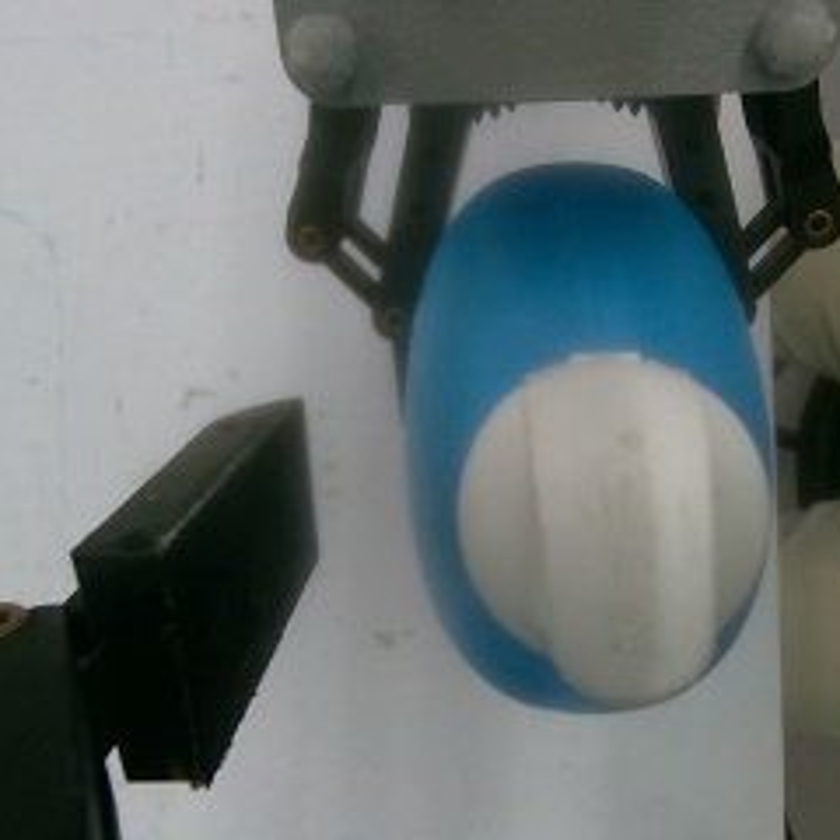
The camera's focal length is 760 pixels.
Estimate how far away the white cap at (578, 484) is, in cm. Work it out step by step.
Real span ≈ 3.4 cm
Edge pixels: (493, 410), (728, 614)
Span in the image = √((728 − 493)² + (614 − 410)²) = 311 px
Depth = focal length × real span ÷ span in the image = 760 × 3.4 ÷ 311 = 8.3 cm
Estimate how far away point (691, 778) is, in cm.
31.1
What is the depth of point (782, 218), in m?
0.145
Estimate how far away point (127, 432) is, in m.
0.323
